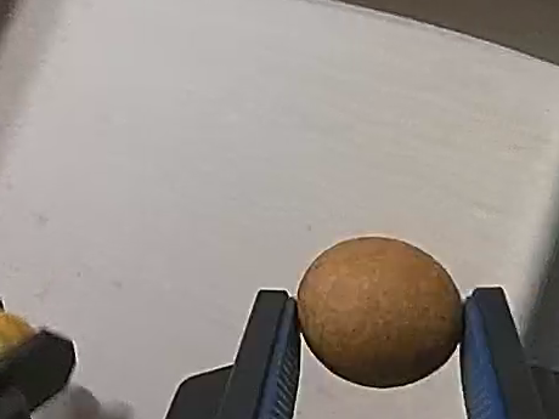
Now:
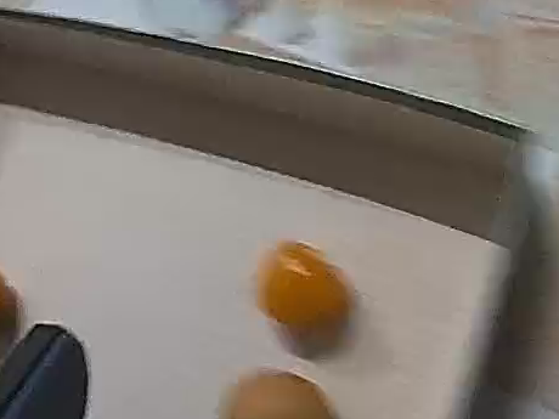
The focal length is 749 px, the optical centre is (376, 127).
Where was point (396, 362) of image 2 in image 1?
[480, 198]
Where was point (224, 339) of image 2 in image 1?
[303, 180]
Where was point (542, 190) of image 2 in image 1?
out of view
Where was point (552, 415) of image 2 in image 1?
out of view
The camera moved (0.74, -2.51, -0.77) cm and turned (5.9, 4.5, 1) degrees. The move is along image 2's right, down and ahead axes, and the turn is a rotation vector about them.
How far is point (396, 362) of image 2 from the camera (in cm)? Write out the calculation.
Same point in image 1: (480, 198)
Lens distortion: too large to triangulate
Depth ≈ 18.7 cm
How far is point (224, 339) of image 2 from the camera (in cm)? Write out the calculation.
Same point in image 1: (303, 180)
Lens distortion: too large to triangulate
Depth ≈ 19.7 cm
